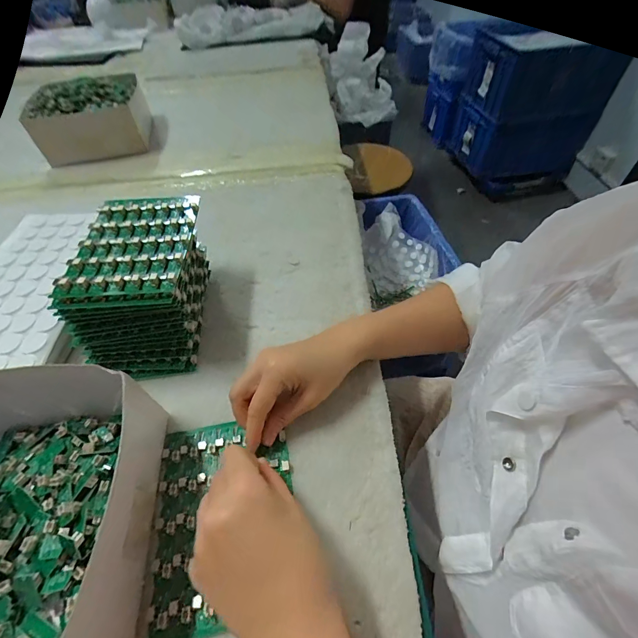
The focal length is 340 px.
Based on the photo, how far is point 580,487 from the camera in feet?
0.798

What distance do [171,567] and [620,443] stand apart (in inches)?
13.50

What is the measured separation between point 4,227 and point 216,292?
0.427 m

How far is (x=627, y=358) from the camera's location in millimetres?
211

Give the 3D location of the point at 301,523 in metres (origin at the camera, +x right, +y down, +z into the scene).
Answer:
(-0.012, 0.141, 0.235)

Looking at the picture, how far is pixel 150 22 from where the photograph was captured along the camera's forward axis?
1.222m

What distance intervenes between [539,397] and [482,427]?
77 millimetres

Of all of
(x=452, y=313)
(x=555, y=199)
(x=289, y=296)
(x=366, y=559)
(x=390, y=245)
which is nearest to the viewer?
(x=366, y=559)

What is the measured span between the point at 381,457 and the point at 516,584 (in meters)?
0.137

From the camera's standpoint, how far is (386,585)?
266mm

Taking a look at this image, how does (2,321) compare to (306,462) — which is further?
(2,321)

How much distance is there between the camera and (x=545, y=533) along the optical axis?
0.248m

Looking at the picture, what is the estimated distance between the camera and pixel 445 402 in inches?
21.39

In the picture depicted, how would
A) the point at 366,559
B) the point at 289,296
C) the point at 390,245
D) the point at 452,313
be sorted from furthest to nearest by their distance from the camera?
1. the point at 390,245
2. the point at 289,296
3. the point at 452,313
4. the point at 366,559

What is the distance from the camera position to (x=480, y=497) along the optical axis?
32.9cm

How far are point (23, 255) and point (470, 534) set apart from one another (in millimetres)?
647

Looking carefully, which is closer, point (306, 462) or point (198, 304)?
point (306, 462)

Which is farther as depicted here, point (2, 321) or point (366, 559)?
point (2, 321)

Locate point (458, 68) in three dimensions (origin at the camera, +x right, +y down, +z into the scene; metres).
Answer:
(0.720, -1.292, 1.760)

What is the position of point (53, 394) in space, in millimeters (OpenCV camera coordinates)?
(-245, 70, 315)

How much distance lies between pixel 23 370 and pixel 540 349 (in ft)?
1.452

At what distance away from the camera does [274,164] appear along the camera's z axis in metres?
0.670

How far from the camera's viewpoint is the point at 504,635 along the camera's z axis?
265 millimetres
